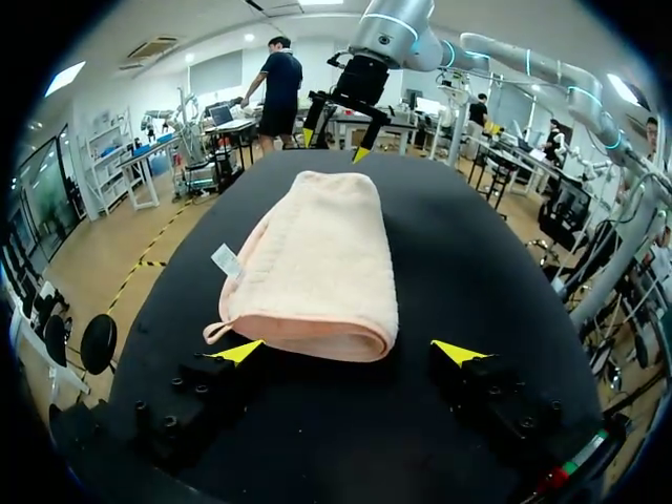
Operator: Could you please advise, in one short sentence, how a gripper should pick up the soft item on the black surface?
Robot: Pinch a folded edge gently and lift slowly so that the layers stay together.
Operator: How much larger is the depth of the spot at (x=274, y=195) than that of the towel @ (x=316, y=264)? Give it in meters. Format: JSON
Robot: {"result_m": 0.200}
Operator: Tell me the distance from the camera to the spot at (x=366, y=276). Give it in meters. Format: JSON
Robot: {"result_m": 0.225}
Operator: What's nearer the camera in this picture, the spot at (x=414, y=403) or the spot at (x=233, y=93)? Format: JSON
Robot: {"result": "spot at (x=414, y=403)"}
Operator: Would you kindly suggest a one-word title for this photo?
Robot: Robotics
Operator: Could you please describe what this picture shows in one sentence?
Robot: A folded pale pink towel lies on a black surface between yellow-tipped grippers, with a robot arm and people in a busy lab behind it.
